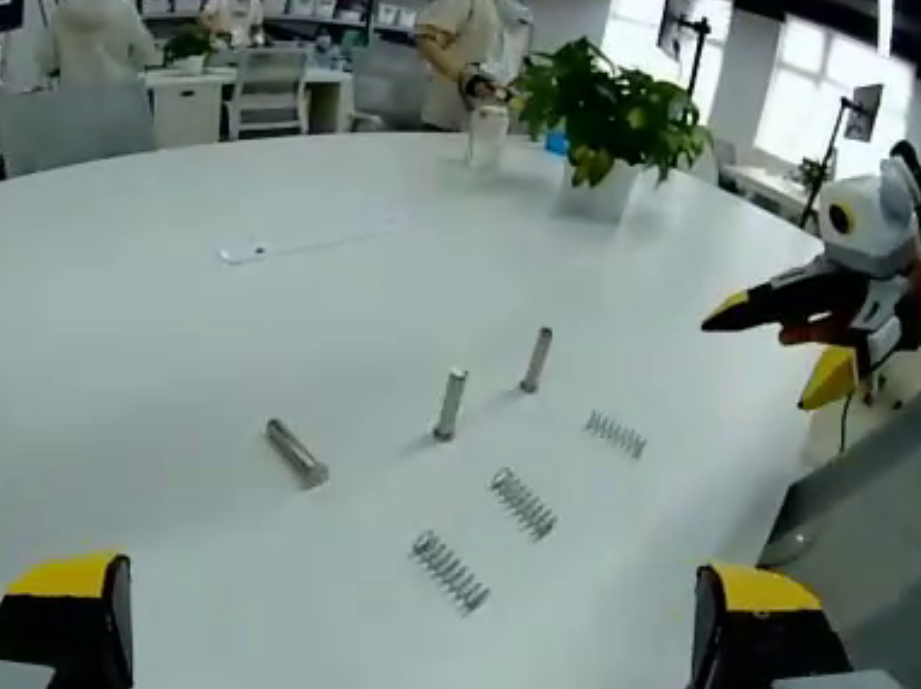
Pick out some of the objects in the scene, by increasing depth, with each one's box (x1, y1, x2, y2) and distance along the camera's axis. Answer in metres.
metal spring: [410, 530, 489, 614], 0.283 m
metal cylindrical pin: [265, 419, 328, 487], 0.313 m
metal spring: [489, 467, 557, 542], 0.329 m
metal cylindrical pin: [432, 369, 468, 441], 0.341 m
metal spring: [583, 410, 646, 460], 0.396 m
green potted plant: [516, 39, 706, 219], 0.806 m
white chair: [0, 82, 157, 178], 0.937 m
white desk: [145, 67, 352, 147], 2.515 m
gray mesh chair: [350, 41, 429, 130], 2.517 m
white desk: [726, 166, 808, 222], 2.695 m
white chair: [227, 48, 309, 140], 2.812 m
green potted plant: [164, 26, 215, 75], 2.848 m

